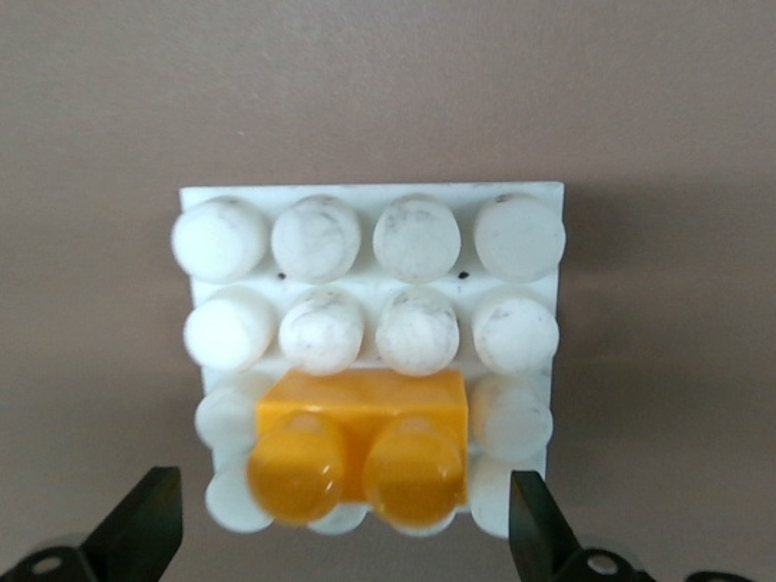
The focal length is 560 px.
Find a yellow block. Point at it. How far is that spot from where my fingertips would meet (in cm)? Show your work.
Where the fingertips would meet: at (348, 481), depth ≈ 16.4 cm
Yellow block: at (376, 437), depth ≈ 15.8 cm
Forward = object depth - fingertip depth = 15.8 - 16.4 = -0.6 cm
Right of the fingertips ≈ 0.8 cm
Down from the fingertips ≈ -1.5 cm
Straight-line distance = √(forward² + right² + down²) = √((-0.6)² + 0.8² + (-1.5)²) = 1.8 cm
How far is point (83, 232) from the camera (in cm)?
20.3
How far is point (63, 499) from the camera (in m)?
0.235
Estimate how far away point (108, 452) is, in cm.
22.7
